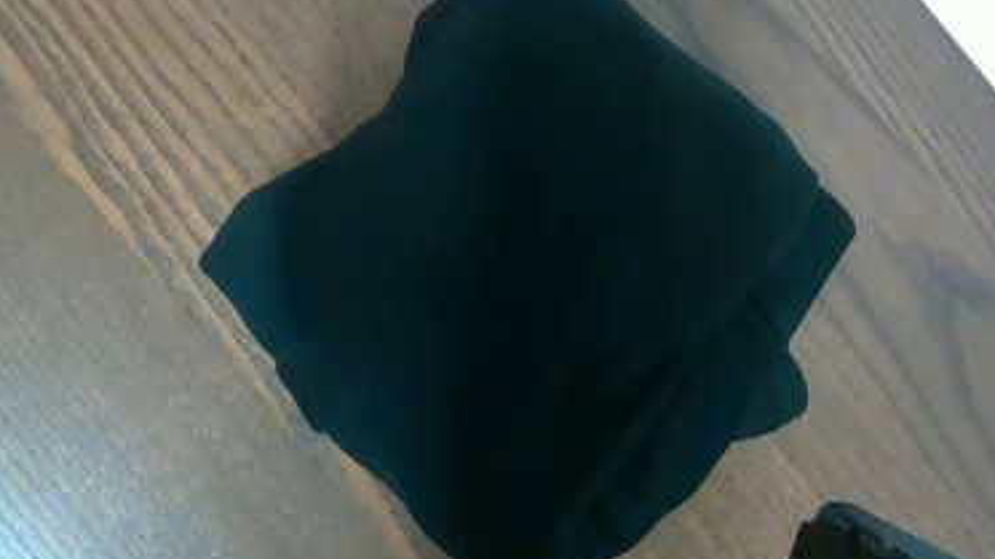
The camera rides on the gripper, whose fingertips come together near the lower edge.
the dark cloth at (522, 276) distance from fingertips (mm) = 190
